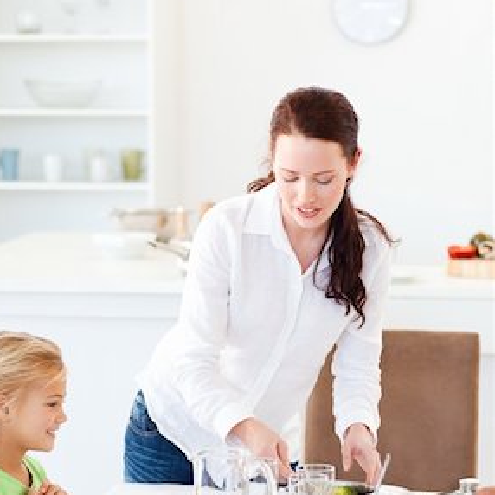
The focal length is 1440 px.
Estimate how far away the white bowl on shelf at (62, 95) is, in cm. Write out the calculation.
Edges: (25, 87), (100, 89)
Actual span ~ 33.0 cm
Span in the image = sqrt((100 - 25)**2 + (89 - 87)**2) = 75 px
Distance = focal length * actual span / span in the image = 1440 * 33.0 / 75 = 633.6 cm
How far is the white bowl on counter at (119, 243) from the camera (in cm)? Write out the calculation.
Edges: (93, 239), (152, 239)
Actual span ~ 17.7 cm
Span in the image = 152 - 93 = 59 px
Distance = focal length * actual span / span in the image = 1440 * 17.7 / 59 = 432.0 cm
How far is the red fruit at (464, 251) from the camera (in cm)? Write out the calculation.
Edges: (447, 252), (477, 252)
Actual span ~ 8.2 cm
Span in the image = 477 - 447 = 30 px
Distance = focal length * actual span / span in the image = 1440 * 8.2 / 30 = 393.6 cm
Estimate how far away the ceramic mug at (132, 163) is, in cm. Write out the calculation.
Edges: (132, 149), (132, 181)
Actual span ~ 14.5 cm
Span in the image = 181 - 149 = 32 px
Distance = focal length * actual span / span in the image = 1440 * 14.5 / 32 = 652.5 cm
